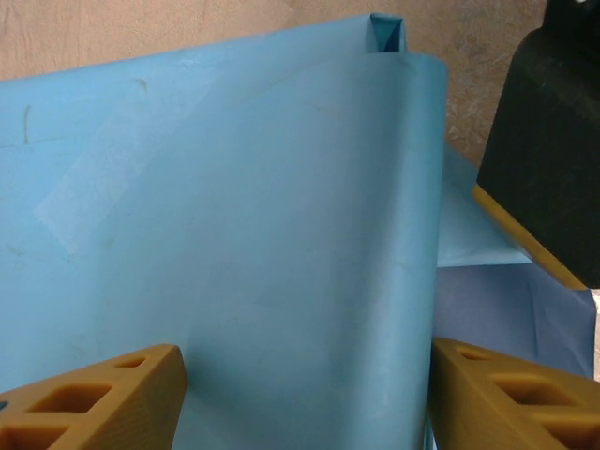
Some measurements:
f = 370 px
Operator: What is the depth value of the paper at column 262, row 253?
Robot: The camera is 9.1 cm from the paper at column 262, row 253.
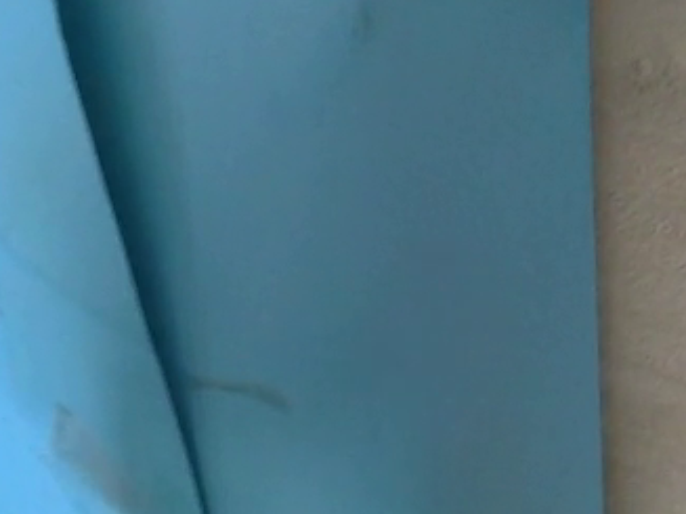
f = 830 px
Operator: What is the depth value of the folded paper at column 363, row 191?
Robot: The camera is 9.1 cm from the folded paper at column 363, row 191.
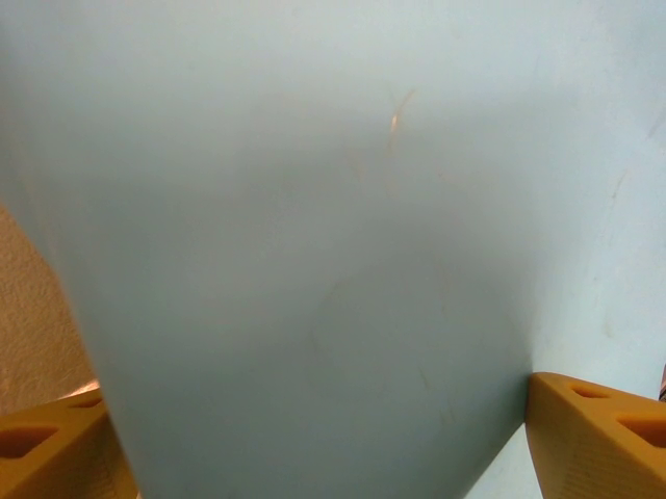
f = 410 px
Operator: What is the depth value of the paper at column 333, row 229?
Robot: The camera is 7.5 cm from the paper at column 333, row 229.
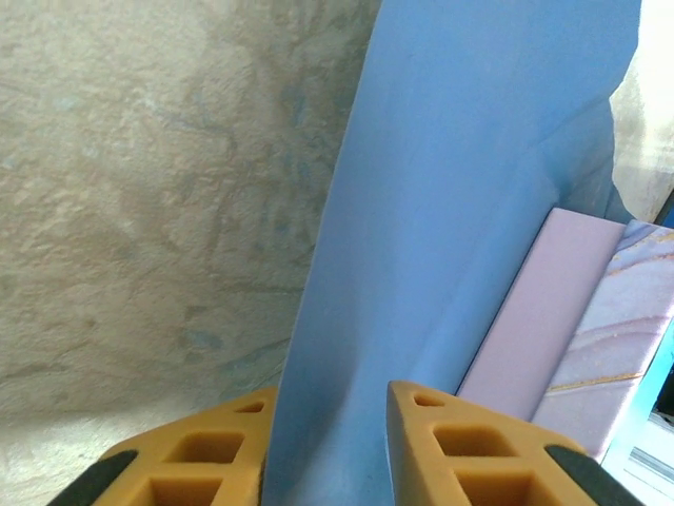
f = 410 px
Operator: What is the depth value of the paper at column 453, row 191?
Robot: The camera is 14.8 cm from the paper at column 453, row 191.
